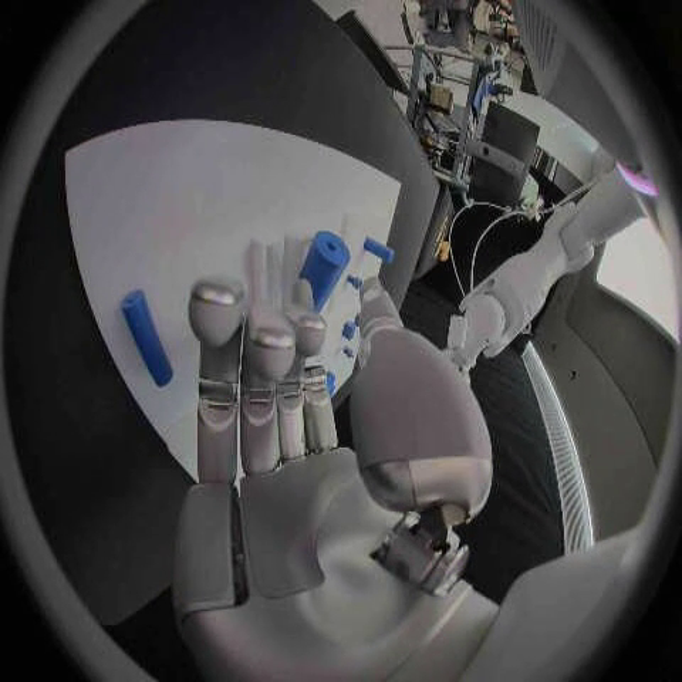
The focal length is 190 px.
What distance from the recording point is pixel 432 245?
4.321 feet

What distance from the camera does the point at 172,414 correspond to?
121 mm

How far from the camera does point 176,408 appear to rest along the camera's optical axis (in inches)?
4.87

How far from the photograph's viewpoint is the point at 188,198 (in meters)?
0.077

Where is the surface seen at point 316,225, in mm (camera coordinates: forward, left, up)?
(168, 18, 87)

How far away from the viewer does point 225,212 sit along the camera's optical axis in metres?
0.099

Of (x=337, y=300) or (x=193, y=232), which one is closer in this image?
(x=193, y=232)

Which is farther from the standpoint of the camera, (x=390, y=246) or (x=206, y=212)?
(x=390, y=246)

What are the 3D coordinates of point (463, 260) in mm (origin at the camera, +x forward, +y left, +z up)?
(2080, -1677, 832)

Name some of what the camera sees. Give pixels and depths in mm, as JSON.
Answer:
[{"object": "blue cylinder", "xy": [321, 267], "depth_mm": 151}]

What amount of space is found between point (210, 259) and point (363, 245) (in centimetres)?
20.2

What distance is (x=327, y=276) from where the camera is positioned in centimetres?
15.5

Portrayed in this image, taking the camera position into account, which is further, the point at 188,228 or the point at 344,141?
the point at 344,141

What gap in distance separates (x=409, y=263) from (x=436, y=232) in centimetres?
99.6

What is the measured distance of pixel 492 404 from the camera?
3.886 ft

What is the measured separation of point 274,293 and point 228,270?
5.1 cm

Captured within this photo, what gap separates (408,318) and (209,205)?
1.794m

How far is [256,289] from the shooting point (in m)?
0.146
